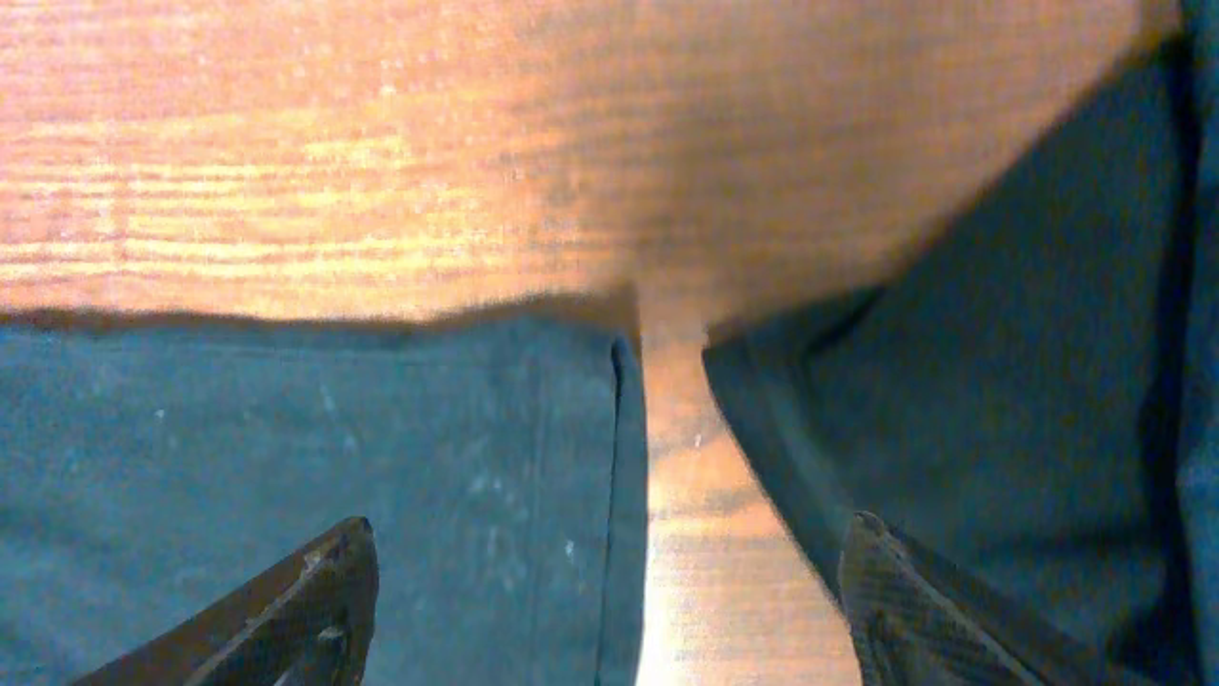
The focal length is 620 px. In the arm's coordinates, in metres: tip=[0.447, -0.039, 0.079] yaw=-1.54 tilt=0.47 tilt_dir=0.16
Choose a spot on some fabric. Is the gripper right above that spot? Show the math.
Fabric: at (955, 401)
Spot straight below the gripper: (623, 470)
Offset right in the picture ≈ 0.092 m
Offset up in the picture ≈ 0.022 m
Picture right, in the arm's axes = (cos(yaw), sin(yaw)) = (cos(-1.54), sin(-1.54)) = (0.031, -1.000)
Picture up, in the arm's axes = (-sin(yaw), cos(yaw)) = (1.000, 0.031)
Move = offset right × picture right + offset up × picture up = 0.092 × (0.031, -1.000) + 0.022 × (1.000, 0.031) = (0.025, -0.091) m
Target = tip + move = (0.447, -0.039) + (0.025, -0.091) = (0.472, -0.130) m
Distance to move = √(0.025² + (-0.091)²) = 0.094 m
Lined up (within 0.02 m)? 0.094 ≥ 0.02, so no
